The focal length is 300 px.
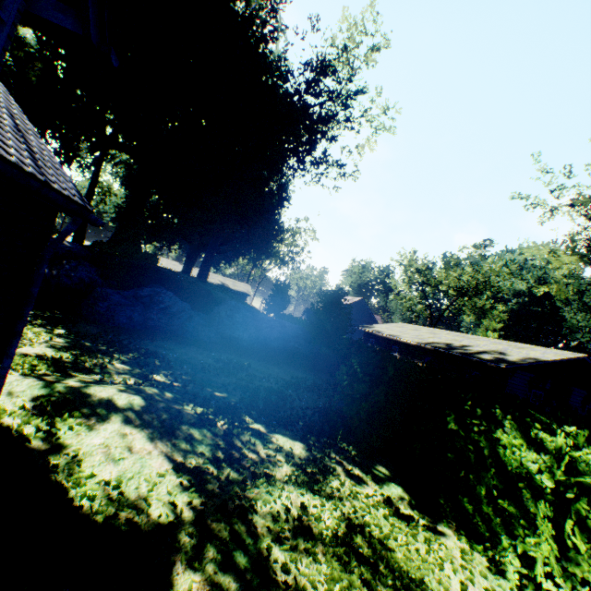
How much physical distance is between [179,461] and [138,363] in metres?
5.53

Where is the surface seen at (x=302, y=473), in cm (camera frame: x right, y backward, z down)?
(13, -552, 332)

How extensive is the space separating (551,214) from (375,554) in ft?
114

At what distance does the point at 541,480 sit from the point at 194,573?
505 cm

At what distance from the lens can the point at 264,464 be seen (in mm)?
5262

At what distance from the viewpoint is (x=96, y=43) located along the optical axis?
3775 mm

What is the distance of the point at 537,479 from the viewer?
4492 millimetres

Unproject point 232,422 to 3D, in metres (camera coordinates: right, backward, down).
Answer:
(-1.38, -6.43, 2.76)

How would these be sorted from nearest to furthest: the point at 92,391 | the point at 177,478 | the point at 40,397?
the point at 177,478 → the point at 40,397 → the point at 92,391

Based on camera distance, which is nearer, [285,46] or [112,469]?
[112,469]

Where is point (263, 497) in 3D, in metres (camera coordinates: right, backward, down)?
(-0.49, -4.54, 3.10)

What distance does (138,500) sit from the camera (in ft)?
12.1

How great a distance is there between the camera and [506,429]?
5516mm

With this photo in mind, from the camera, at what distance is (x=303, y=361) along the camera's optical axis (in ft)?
60.3

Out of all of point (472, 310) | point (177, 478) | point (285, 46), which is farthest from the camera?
point (472, 310)

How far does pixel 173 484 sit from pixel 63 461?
56.0 inches

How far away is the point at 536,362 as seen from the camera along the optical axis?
1852cm

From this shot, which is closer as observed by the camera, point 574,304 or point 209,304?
point 209,304

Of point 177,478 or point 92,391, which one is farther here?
point 92,391

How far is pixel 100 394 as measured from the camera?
17.9 feet

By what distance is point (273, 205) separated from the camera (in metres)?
41.1

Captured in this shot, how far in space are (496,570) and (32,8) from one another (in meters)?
9.84

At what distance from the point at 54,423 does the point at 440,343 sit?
26.1 m
